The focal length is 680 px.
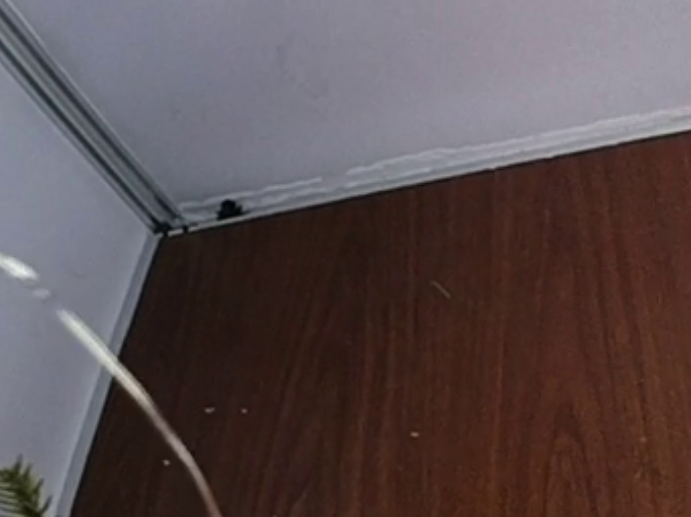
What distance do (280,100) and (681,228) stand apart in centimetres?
38.6

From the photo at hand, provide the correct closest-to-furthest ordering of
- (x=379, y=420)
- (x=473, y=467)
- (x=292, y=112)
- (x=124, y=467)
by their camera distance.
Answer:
(x=473, y=467), (x=379, y=420), (x=124, y=467), (x=292, y=112)

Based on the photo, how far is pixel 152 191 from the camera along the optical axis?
76.7 centimetres

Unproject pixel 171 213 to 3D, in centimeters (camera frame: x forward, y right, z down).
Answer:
(78.7, -20.5, -5.2)

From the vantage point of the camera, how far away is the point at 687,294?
448 millimetres

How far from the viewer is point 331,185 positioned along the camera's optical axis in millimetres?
721

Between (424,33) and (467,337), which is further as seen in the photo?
(424,33)

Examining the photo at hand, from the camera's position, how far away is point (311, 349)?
1.845 ft

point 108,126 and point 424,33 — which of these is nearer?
point 424,33

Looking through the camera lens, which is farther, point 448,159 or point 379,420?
point 448,159

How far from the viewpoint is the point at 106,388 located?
0.639 meters

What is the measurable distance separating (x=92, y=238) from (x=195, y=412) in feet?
0.796

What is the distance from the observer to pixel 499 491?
1.390 feet

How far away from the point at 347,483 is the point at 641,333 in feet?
0.765

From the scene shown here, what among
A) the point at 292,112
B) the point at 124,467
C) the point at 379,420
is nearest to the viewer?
the point at 379,420

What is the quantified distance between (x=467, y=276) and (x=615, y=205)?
13.4cm

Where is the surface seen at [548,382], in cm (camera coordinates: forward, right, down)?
(45.6, 14.1, 8.6)

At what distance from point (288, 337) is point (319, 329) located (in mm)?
29

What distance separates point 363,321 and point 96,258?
314 millimetres

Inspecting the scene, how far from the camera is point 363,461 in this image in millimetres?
479

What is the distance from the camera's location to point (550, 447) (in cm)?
42.7

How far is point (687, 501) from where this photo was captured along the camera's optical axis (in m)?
0.365

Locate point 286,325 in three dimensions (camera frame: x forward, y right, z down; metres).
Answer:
(0.588, -0.051, 0.058)
